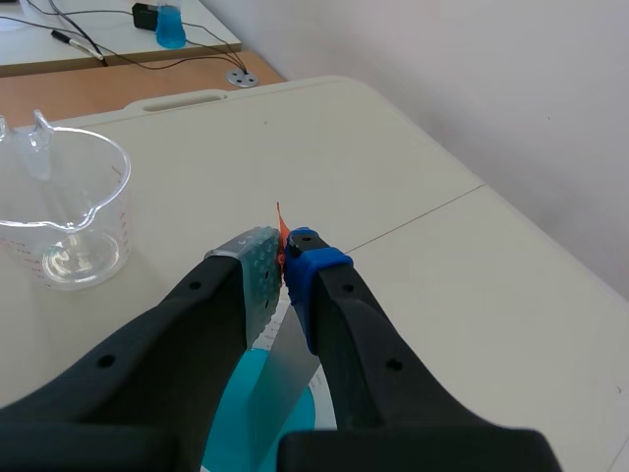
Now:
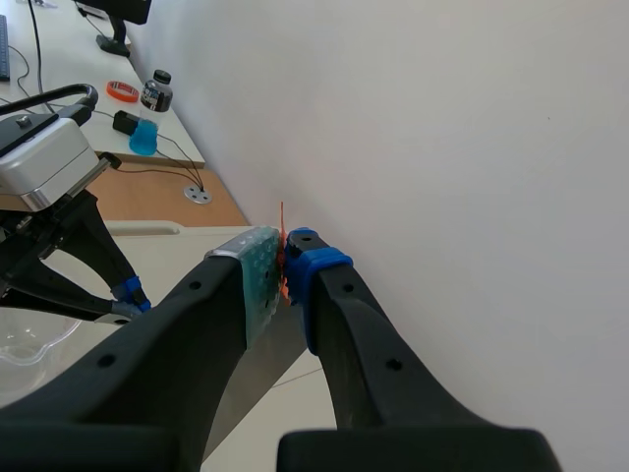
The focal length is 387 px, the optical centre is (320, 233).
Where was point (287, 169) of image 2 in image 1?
[333, 16]
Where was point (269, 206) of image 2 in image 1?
[322, 70]
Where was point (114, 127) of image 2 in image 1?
[136, 25]
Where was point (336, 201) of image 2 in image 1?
[400, 34]
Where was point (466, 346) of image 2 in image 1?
[596, 168]
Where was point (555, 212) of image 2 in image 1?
out of view
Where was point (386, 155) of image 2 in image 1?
out of view
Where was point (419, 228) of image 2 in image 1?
[515, 32]
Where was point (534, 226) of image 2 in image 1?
out of view
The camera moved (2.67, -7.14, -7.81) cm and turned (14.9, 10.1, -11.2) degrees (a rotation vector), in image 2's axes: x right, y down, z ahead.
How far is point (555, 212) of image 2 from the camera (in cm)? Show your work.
Match in image 1: out of view, so can't triangulate
Depth ≈ 53.4 cm
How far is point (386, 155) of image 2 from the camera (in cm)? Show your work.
Match in image 1: out of view, so can't triangulate
Depth ≈ 72.6 cm
